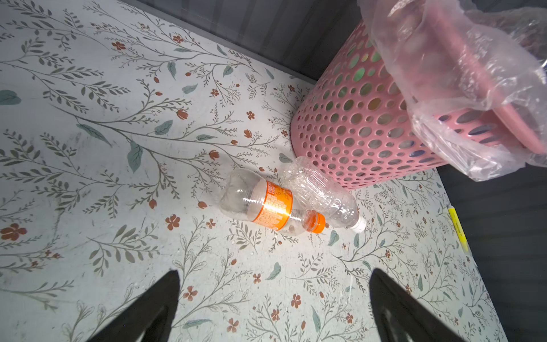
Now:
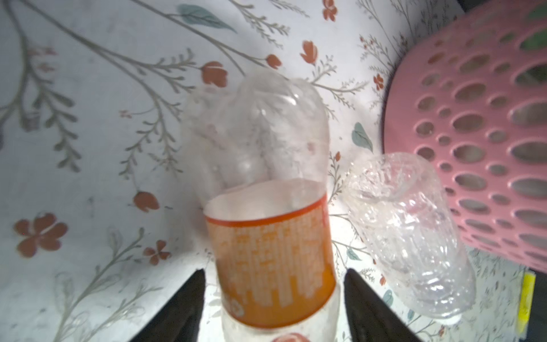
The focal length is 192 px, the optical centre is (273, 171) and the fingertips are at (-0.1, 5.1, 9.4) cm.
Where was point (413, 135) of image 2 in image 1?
[303, 149]
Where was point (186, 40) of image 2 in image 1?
[201, 146]
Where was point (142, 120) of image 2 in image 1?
[194, 177]
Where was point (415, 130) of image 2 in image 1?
[303, 147]
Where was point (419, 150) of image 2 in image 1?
[307, 154]
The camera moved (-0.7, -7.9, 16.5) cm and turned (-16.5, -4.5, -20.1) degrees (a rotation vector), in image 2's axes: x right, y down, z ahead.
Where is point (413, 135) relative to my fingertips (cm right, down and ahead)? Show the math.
In image 1: (303, 149)
Lens distortion: small
Corrected for the turn = (303, 149) rotated by (16.5, 4.5, 20.1) degrees = (338, 106)
Shift in x = 338 - 413 = -75 px
Pixels from centre = 338 - 273 = 65 px
Depth = (focal length * move right - pixels from centre * move ahead) / shift = (192 * (-0.7) - 65 * 16.5) / (-75) = (-134.4 - 1072.5) / (-75) = -1206.9 / (-75) = 16.1 cm
Right of the camera: about 11.8 cm
Down from the camera: about -2.8 cm
Offset = (right, down, depth) - fingertips = (11.8, -2.8, 16.1) - (-0.1, 5.1, 9.4) = (11.9, -7.9, 6.7) cm
Between the fingers? no
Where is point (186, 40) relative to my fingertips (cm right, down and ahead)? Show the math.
In image 1: (201, 146)
Lens distortion: small
Corrected for the turn = (201, 146) rotated by (16.5, 4.5, 20.1) degrees = (235, 65)
Shift in x = 235 - 186 = 49 px
Pixels from centre = 235 - 273 = -38 px
Depth = (focal length * move right - pixels from centre * move ahead) / shift = (192 * (-0.7) - (-38) * 16.5) / 49 = (-134.4 - (-627)) / 49 = 492.6 / 49 = 10.1 cm
Right of the camera: about -4.6 cm
Down from the camera: about -6.5 cm
Offset = (right, down, depth) - fingertips = (-4.6, -6.5, 10.1) - (-0.1, 5.1, 9.4) = (-4.5, -11.6, 0.7) cm
Between the fingers? no
